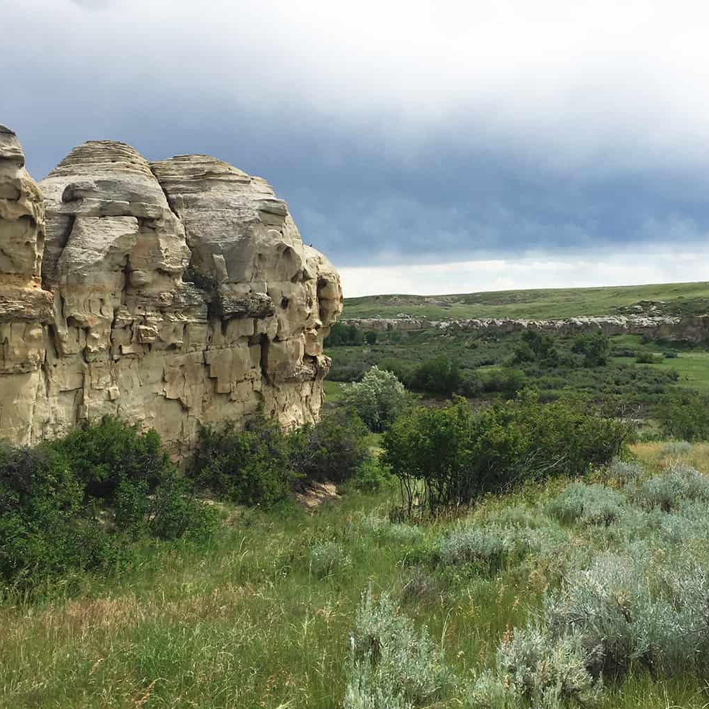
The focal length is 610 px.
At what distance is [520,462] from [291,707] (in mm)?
10393

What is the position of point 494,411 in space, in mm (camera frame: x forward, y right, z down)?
(14285, 3273, 1326)

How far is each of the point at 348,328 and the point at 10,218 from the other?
66.1 meters

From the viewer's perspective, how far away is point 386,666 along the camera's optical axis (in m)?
4.01

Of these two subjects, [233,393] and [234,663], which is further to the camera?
[233,393]

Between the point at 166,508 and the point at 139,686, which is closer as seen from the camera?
the point at 139,686

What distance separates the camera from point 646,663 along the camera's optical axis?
4258mm

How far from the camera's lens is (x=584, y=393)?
116 ft

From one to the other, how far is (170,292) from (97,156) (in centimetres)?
352

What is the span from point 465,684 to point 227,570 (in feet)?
16.8

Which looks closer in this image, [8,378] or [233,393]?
[8,378]

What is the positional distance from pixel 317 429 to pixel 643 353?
161 feet

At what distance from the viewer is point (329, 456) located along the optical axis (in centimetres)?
1756

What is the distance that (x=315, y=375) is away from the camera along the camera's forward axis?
1945cm

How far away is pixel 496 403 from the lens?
14.8 metres

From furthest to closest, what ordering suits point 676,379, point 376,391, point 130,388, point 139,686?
point 676,379, point 376,391, point 130,388, point 139,686

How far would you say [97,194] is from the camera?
41.8 feet

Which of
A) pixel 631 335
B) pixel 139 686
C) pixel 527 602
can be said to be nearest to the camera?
pixel 139 686

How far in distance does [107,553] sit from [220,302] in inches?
263

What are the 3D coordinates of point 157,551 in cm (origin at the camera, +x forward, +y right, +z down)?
(1058, -332, 332)

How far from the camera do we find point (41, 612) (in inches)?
283

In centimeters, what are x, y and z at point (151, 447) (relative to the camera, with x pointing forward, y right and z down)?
(1300, -424, 192)

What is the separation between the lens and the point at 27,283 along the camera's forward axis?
1098cm
